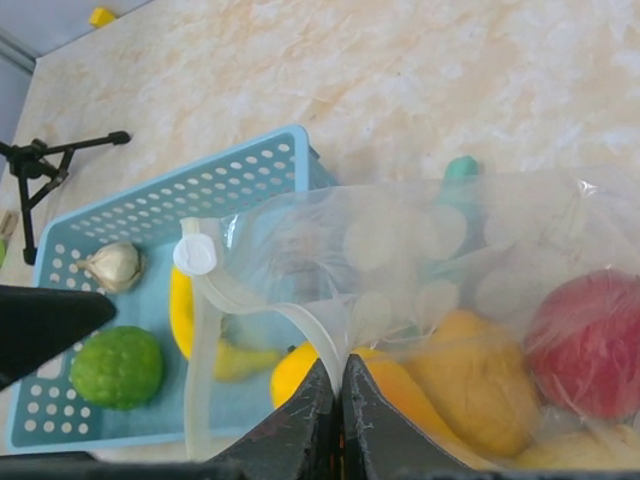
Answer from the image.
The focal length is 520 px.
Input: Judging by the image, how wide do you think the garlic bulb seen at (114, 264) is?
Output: 4cm
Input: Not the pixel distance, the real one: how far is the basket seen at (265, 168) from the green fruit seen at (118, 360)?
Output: 20cm
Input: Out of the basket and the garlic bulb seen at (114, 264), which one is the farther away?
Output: the garlic bulb
